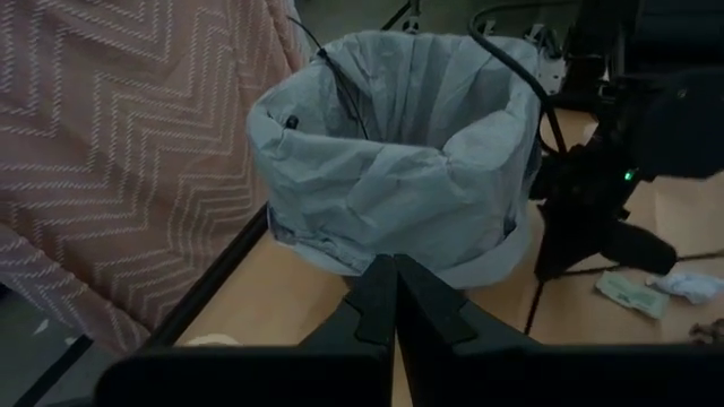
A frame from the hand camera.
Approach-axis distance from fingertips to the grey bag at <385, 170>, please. 11.0 centimetres forward.
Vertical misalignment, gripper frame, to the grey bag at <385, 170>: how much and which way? It's 0.3 centimetres up.
